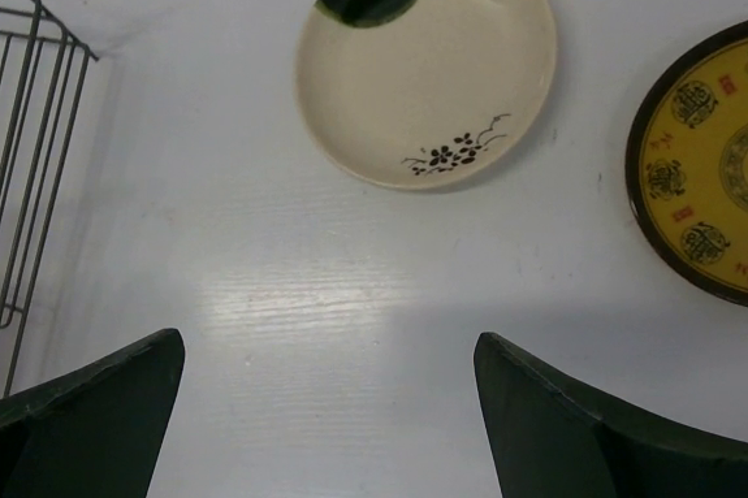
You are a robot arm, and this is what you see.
> To place the cream plate at 426,68 at the mustard plate at 699,165, which direction across the image would it travel, left or right?
right
> Toward the mustard plate at 699,165 in the image: is the cream plate at 426,68 moved up or down?
down
